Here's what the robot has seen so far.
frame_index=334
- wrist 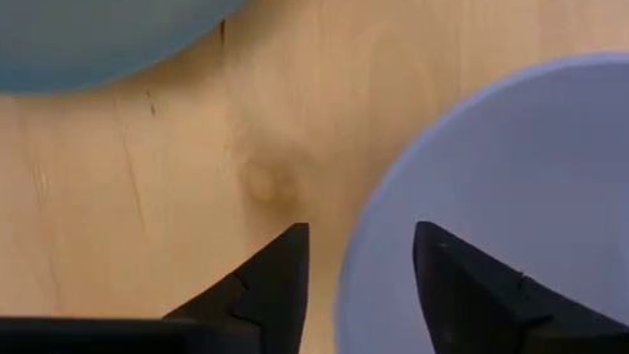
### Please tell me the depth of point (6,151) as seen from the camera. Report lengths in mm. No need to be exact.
191 millimetres

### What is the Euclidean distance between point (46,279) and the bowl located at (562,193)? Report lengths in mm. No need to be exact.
241 millimetres

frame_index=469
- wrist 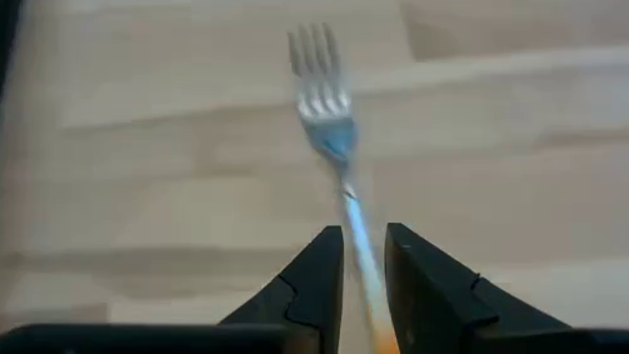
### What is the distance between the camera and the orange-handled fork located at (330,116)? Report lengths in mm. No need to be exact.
176 millimetres

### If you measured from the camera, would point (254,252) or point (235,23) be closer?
point (254,252)

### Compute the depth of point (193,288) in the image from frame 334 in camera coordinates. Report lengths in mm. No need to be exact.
199 millimetres

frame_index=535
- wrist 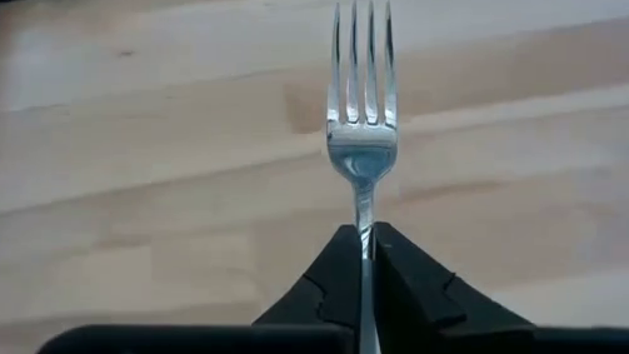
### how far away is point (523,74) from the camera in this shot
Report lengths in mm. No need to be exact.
226 millimetres

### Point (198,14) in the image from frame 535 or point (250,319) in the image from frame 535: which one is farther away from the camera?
point (198,14) in the image from frame 535

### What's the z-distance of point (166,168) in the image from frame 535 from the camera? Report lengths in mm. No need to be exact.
213 millimetres

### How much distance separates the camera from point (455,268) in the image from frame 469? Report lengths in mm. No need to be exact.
77 millimetres

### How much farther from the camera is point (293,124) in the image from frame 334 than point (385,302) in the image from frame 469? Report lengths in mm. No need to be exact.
40 millimetres

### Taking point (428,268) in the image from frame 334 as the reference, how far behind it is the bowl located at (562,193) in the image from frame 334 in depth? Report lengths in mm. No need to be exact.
78 millimetres

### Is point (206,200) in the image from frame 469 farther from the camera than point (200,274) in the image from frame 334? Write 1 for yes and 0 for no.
0

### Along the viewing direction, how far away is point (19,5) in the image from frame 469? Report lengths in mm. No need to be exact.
205 millimetres

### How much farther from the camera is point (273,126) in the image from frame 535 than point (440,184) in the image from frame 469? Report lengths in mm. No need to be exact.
54 millimetres

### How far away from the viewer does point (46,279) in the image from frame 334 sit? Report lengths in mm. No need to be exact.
197 millimetres

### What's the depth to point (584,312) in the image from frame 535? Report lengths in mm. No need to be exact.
170 millimetres

